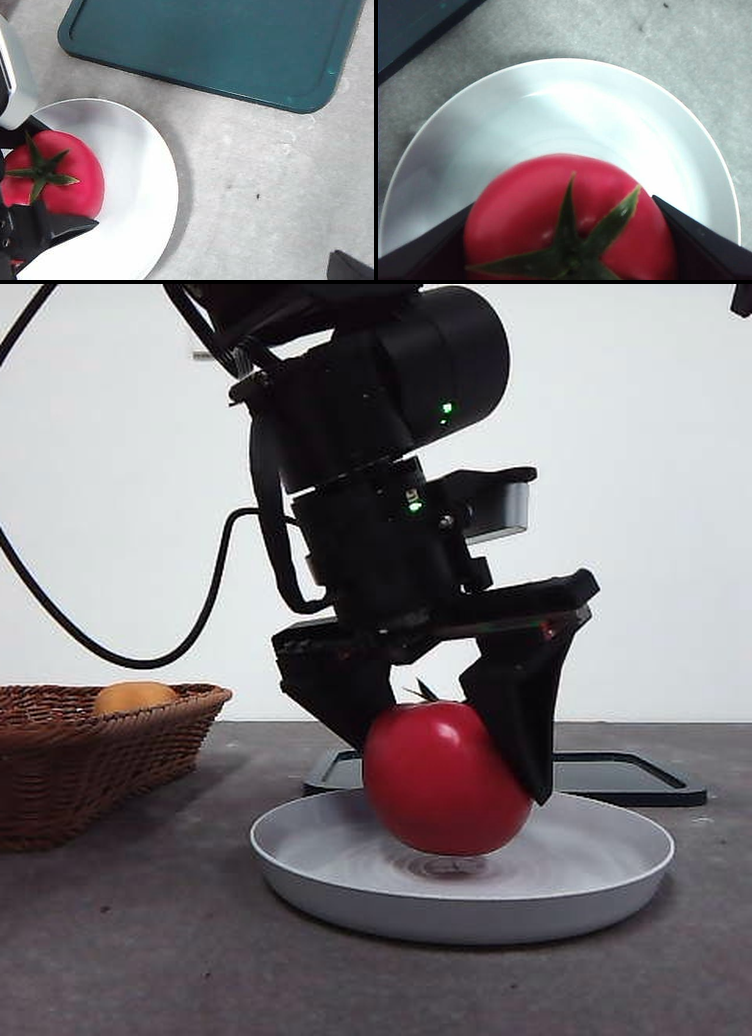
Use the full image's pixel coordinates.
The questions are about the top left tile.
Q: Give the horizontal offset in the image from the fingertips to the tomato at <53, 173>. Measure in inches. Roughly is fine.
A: 3 in to the left, approximately.
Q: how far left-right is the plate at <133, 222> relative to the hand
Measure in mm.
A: 30 mm to the left, approximately.
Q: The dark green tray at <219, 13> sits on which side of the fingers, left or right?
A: Pretty sure it's right.
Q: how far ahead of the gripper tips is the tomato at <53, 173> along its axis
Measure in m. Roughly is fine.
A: About 0.16 m, forward only.
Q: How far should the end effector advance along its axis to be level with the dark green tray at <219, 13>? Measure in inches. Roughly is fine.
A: About 13 in.
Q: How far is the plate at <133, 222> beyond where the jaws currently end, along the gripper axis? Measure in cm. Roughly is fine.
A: Roughly 21 cm.
